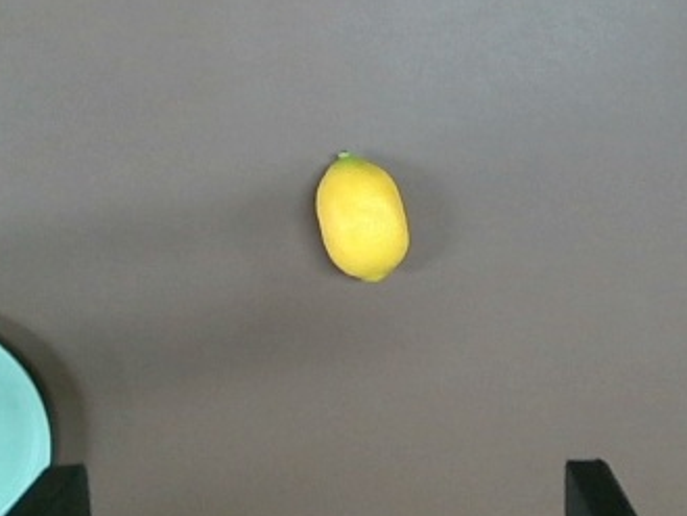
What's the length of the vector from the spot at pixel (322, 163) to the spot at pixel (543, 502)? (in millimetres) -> 312 mm
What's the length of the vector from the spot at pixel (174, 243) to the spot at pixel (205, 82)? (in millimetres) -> 121 mm
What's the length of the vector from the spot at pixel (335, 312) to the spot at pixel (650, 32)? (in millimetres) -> 310 mm
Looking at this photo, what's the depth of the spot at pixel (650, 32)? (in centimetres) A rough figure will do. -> 56 cm
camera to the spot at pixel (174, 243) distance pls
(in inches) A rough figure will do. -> 24 in
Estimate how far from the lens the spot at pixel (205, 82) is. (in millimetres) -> 585 mm
